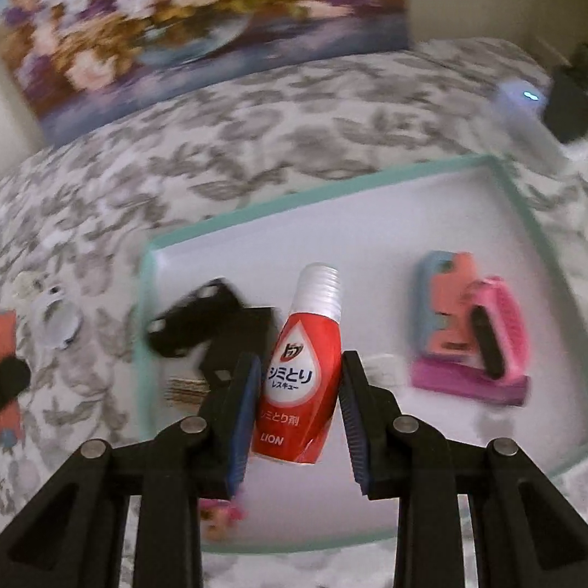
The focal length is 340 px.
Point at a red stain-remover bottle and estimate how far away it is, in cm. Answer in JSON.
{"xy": [302, 379], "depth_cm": 10.5}
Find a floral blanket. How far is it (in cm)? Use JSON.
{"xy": [73, 218], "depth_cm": 34.4}
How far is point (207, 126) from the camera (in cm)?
35.7
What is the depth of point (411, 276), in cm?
22.4
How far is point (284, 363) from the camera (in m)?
0.11
